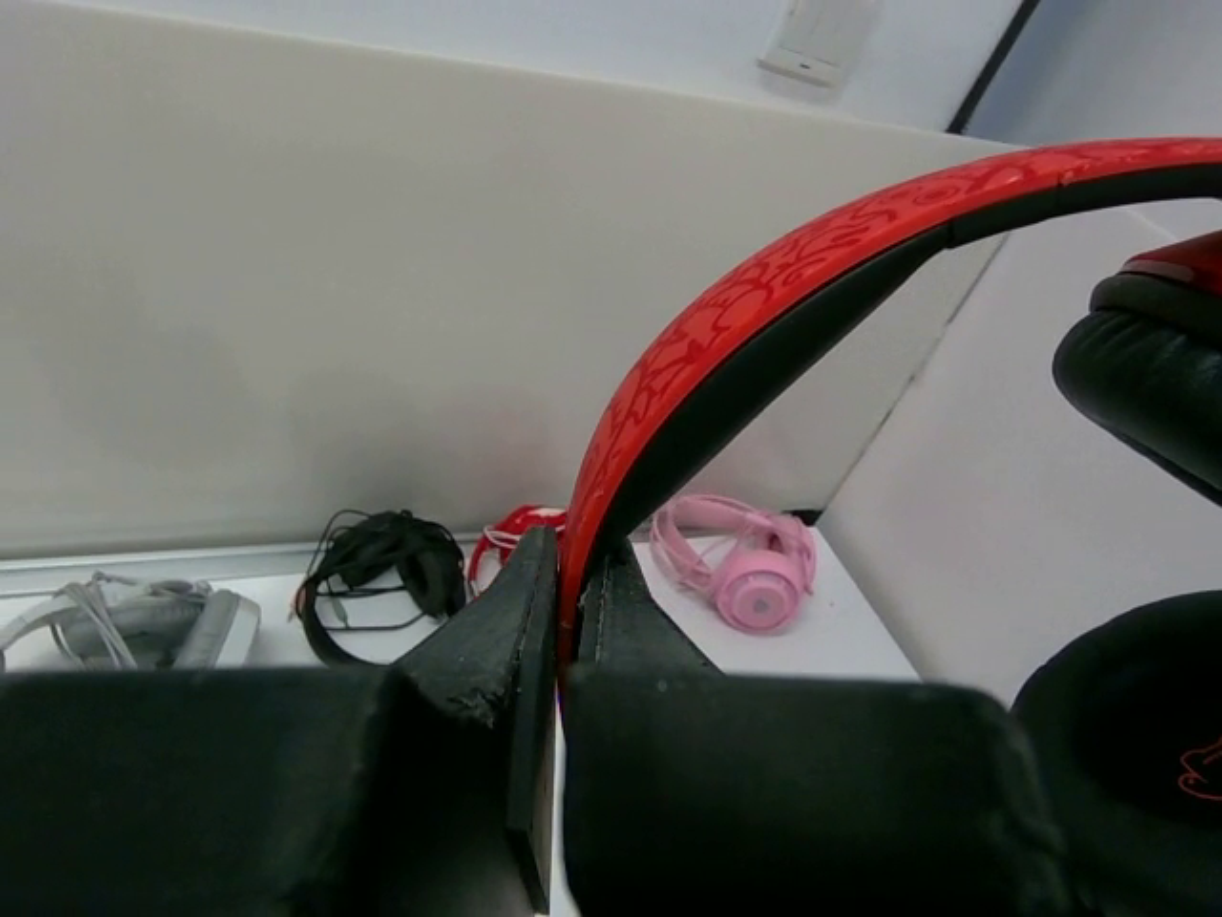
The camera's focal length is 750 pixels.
Swinging the camera left or right would put the earcup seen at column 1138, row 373 closer to the centre of view. Which is it? Answer: right
If two balls were rolled at equal speed straight from the camera, one to the earcup and one to the headphones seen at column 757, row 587, which object would be hit later, the earcup or the headphones? Answer: the headphones
Would it be wrong to say the earcup is in the left half of the picture? Answer: yes
If the items were listed from top to bottom as they appear in the image, would the earcup come before the headphones? Answer: yes
